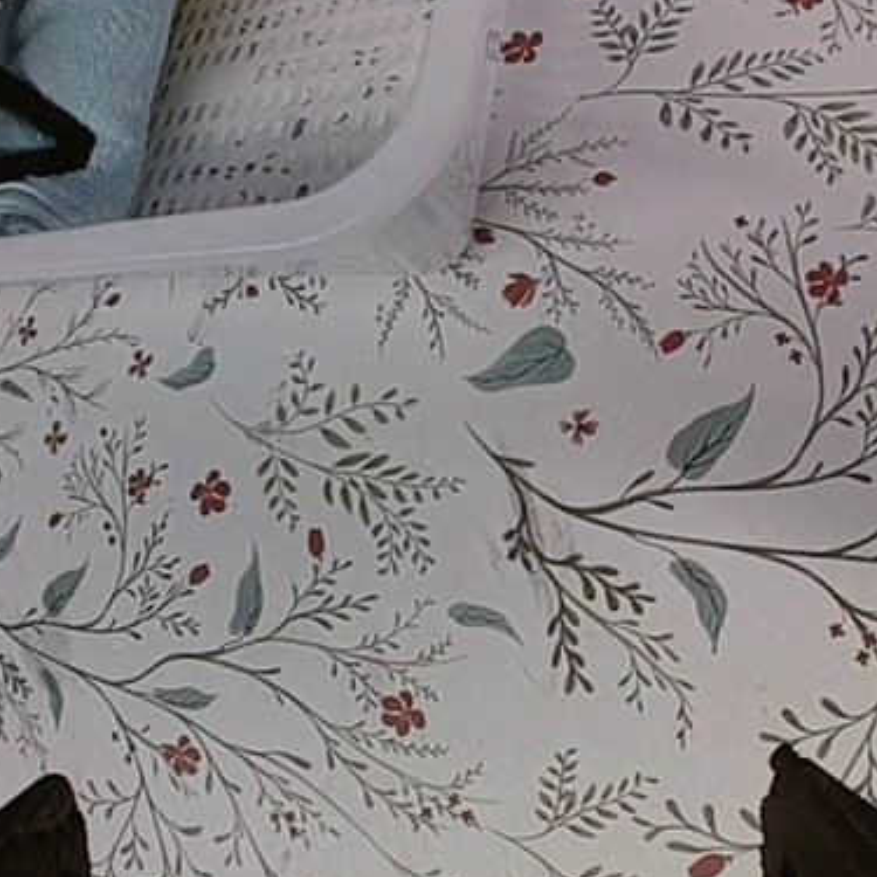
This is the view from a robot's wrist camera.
Please report the left/right offset of the blue towel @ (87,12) from the gripper. 13.0 cm left
Horizontal and vertical move so the jaws point at the basket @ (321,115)? 3.8 cm left, then 6.7 cm up
remaining gripper advance to the basket? ~26.4 cm
vertical offset of the blue towel from the tool axis in the gripper's own frame? 11.7 cm up
How far forward must the end effector still travel before its fingertips draw level with the blue towel? ~25.1 cm
